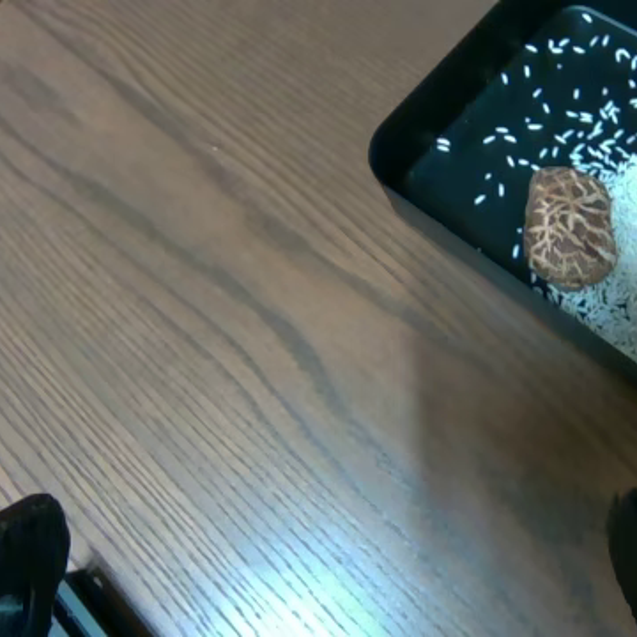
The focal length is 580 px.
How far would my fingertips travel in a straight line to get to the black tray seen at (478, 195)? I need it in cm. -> 24.2 centimeters
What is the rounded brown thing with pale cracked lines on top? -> It looks like a shiitake mushroom cap.
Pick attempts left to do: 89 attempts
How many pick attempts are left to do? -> There are 89 attempts left to do.
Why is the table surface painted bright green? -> The table surface isn't bright green; it is brown with a wood grain.
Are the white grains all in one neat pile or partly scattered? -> Partly scattered
